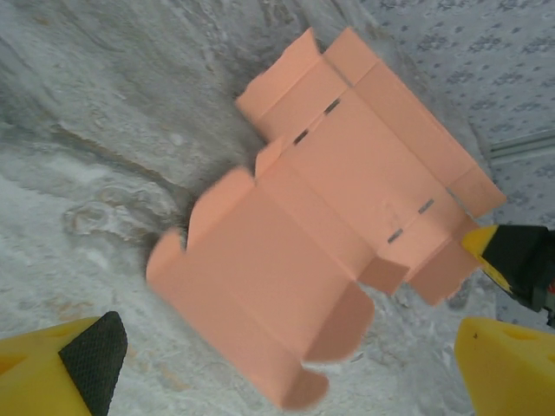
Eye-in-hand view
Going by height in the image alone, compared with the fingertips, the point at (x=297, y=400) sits lower.
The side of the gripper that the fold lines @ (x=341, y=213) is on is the right.
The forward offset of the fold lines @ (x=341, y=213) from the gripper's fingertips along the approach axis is 10.1 inches.
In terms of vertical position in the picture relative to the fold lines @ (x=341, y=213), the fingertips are further down.
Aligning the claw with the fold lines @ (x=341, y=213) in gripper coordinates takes 2.3 inches right and 3.5 inches down.
